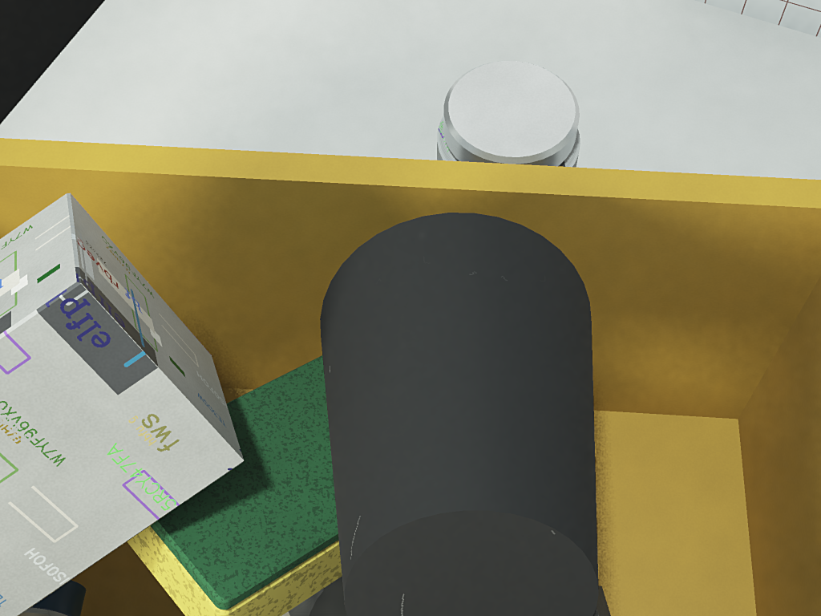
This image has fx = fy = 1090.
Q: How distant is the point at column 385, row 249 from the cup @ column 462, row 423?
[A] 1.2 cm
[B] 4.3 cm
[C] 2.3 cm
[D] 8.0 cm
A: [D] 8.0 cm
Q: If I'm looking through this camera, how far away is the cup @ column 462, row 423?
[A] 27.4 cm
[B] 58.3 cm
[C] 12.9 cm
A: [A] 27.4 cm
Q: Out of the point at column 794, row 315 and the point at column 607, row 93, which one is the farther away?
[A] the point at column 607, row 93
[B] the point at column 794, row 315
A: [A] the point at column 607, row 93
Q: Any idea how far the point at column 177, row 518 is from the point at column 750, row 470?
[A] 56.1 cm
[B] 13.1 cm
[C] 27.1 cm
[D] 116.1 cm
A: [C] 27.1 cm
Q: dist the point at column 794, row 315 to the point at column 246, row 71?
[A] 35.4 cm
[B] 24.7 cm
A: [A] 35.4 cm
